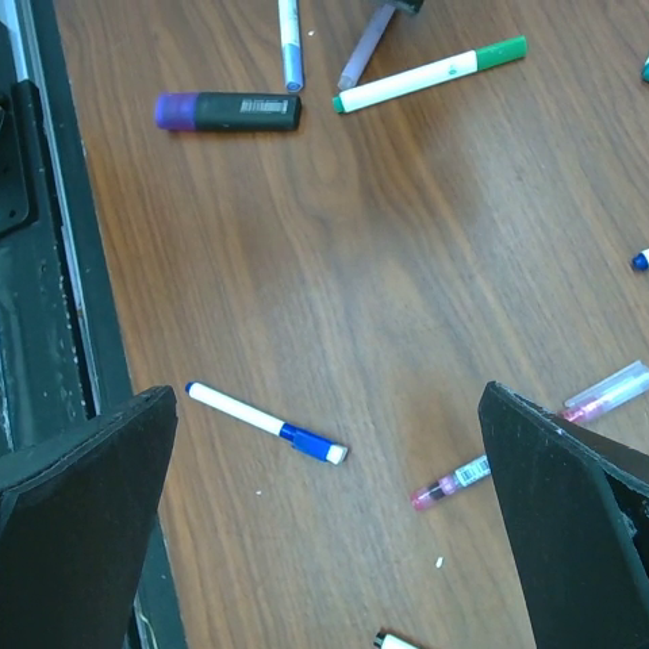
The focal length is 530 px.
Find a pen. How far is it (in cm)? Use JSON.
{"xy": [303, 440], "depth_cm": 30.8}
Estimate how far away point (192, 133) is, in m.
0.382
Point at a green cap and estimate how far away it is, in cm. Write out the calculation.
Position in the image: (502, 53)
Endpoints: (477, 60), (526, 45)
Size in the image = √((526 - 477)² + (60 - 45)²) = 51 px
Real size ≈ 3.0 cm
Distance from the camera = focal length × real size / size in the image = 530 × 3.0 / 51 = 31.2 cm
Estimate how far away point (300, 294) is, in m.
0.337
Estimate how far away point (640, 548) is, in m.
0.073
